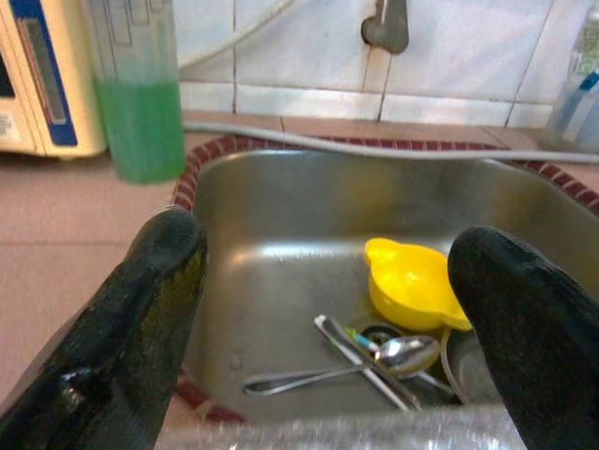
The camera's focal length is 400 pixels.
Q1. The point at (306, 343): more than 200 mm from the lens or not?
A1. yes

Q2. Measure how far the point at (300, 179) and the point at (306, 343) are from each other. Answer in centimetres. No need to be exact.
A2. 18

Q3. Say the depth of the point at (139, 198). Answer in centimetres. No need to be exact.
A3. 31

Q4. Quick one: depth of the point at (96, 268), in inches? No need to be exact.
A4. 9

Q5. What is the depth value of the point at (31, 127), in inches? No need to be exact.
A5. 12

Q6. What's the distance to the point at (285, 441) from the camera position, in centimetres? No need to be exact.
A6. 14

